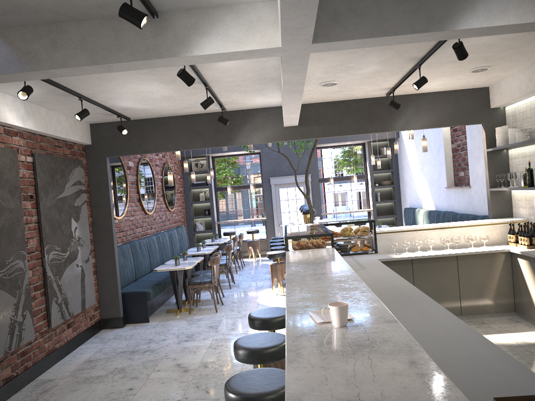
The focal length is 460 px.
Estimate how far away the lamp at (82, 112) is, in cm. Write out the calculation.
Edges: (79, 98), (88, 115)
Physical size ≈ 21.1 cm
Size in pixels = √((88 − 79)² + (115 − 98)²) = 19 px
Depth = focal length × physical size / size in pixels = 460 × 21.1 / 19 = 510.8 cm
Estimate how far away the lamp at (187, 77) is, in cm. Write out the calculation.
Edges: (179, 69), (192, 84)
Physical size ≈ 16.6 cm
Size in pixels = √((192 − 179)² + (84 − 69)²) = 20 px
Depth = focal length × physical size / size in pixels = 460 × 16.6 / 20 = 381.8 cm
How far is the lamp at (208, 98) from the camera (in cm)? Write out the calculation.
Edges: (207, 87), (201, 106)
Physical size ≈ 21.7 cm
Size in pixels = √((207 − 201)² + (106 − 87)²) = 20 px
Depth = focal length × physical size / size in pixels = 460 × 21.7 / 20 = 499.1 cm
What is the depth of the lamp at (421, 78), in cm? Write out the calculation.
Edges: (421, 66), (414, 88)
Physical size ≈ 24.2 cm
Size in pixels = √((421 − 414)² + (88 − 66)²) = 23 px
Depth = focal length × physical size / size in pixels = 460 × 24.2 / 23 = 484.0 cm
